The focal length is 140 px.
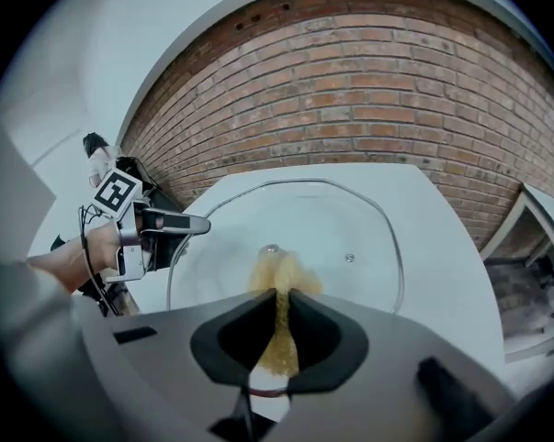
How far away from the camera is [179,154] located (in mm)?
875

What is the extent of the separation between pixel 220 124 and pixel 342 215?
0.742m

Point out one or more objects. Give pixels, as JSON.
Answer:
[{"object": "thin yellowish scourer", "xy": [281, 281]}]

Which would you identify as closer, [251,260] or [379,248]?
[379,248]

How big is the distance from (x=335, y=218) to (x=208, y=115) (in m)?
0.815

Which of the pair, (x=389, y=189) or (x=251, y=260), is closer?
(x=251, y=260)

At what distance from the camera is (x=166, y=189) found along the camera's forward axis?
1.291 meters

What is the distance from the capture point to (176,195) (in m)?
1.283

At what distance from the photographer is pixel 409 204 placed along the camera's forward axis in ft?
0.774

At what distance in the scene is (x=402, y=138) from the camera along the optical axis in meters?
0.372

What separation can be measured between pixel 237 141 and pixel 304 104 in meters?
0.381

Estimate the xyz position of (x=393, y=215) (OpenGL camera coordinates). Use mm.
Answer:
(235, 11, -229)

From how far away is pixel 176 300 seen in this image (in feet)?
0.725

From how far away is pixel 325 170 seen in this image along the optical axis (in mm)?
443

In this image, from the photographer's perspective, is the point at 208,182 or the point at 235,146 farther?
the point at 208,182

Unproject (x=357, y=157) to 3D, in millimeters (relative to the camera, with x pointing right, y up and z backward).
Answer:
(337, 270, -501)

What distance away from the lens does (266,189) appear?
1.437 feet

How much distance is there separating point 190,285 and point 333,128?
2.205 ft
